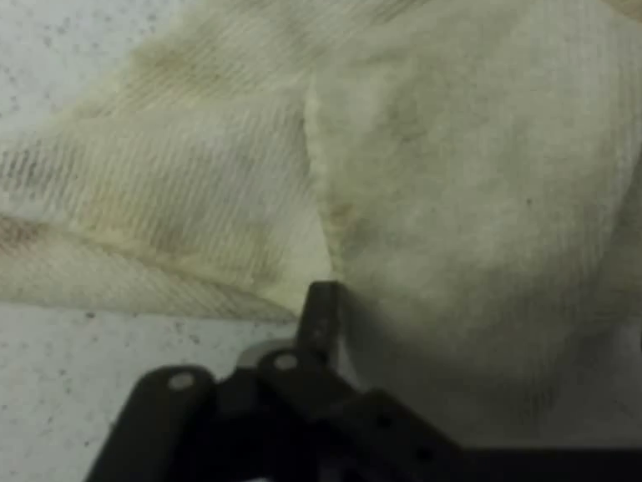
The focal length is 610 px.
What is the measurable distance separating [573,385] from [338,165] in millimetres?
98

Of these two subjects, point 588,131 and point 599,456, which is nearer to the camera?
point 599,456

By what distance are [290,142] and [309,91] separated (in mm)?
14

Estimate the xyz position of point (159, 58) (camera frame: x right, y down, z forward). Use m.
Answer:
(-0.042, -0.048, 0.162)

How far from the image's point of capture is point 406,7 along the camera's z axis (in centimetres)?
15.8

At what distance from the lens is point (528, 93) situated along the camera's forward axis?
150mm

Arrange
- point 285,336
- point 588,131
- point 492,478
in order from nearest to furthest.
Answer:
point 492,478 → point 588,131 → point 285,336

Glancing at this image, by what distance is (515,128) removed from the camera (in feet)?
0.498

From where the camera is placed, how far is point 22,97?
170mm

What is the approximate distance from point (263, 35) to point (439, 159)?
5.6 centimetres

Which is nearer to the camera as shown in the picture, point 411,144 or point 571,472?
point 571,472

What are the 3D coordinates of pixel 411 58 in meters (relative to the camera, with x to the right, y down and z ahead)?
(0.023, -0.047, 0.155)

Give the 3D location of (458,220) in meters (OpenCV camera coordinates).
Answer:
(0.036, -0.005, 0.157)

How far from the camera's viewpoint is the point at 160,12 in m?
0.163

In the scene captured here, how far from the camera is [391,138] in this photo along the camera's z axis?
158 millimetres

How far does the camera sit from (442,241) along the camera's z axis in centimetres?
15.8

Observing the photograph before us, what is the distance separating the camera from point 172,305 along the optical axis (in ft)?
0.567

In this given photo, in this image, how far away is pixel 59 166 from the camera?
161 mm

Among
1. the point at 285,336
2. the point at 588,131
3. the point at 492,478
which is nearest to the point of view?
the point at 492,478

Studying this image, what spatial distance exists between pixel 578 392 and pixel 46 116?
0.562 feet

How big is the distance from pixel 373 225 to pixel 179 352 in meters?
0.070

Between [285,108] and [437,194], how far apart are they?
0.149 feet

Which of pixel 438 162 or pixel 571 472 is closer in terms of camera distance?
pixel 571 472
